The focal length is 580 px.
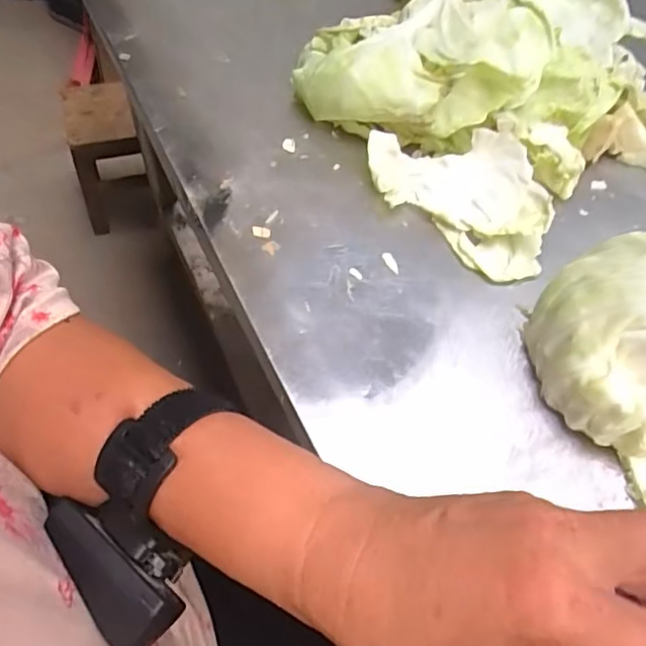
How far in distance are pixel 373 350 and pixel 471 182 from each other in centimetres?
13.2

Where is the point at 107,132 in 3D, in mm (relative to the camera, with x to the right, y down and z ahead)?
(-444, -392, 1148)

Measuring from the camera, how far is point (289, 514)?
22.0cm

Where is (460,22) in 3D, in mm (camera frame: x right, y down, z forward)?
(91, -204, 395)

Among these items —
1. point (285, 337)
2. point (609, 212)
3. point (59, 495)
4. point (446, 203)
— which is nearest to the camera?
point (59, 495)

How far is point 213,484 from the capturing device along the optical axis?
0.749ft

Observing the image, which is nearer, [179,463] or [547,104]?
[179,463]

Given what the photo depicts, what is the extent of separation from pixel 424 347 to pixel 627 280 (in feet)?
0.320

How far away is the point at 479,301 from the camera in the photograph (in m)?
0.332

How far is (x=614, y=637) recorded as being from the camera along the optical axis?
0.177 m

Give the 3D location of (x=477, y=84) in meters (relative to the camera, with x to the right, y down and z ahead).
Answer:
(0.095, -0.150, 0.367)

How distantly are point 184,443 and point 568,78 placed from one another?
14.03 inches

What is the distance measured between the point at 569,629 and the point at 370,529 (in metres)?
0.067

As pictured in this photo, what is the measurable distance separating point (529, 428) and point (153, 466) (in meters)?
0.179

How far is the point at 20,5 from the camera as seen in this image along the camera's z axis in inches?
69.47

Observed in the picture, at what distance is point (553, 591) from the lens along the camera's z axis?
179 mm

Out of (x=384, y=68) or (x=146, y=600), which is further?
(x=384, y=68)

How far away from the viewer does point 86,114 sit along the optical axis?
115.9 cm

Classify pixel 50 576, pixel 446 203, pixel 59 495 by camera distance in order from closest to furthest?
pixel 50 576, pixel 59 495, pixel 446 203

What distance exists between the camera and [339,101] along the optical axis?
1.233 ft

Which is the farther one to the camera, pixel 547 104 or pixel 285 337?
pixel 547 104

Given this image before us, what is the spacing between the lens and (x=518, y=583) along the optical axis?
0.598 ft

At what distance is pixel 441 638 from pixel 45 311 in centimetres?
22.1
